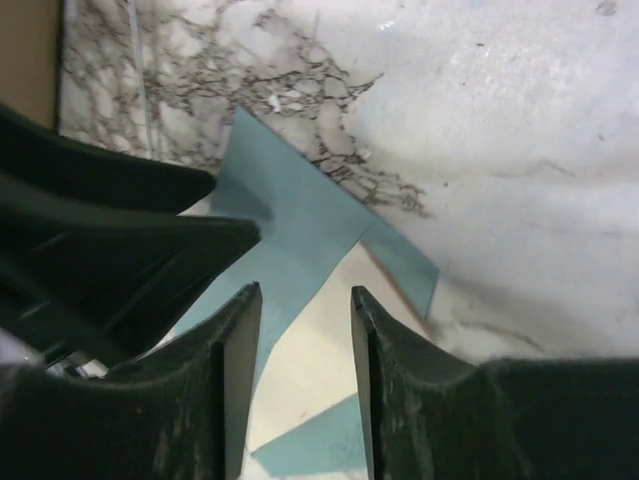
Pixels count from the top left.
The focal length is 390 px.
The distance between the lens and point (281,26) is 6.9 in.
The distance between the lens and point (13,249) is 4.8 in.
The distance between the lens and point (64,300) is 5.3 in.
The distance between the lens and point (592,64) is 4.4 in.
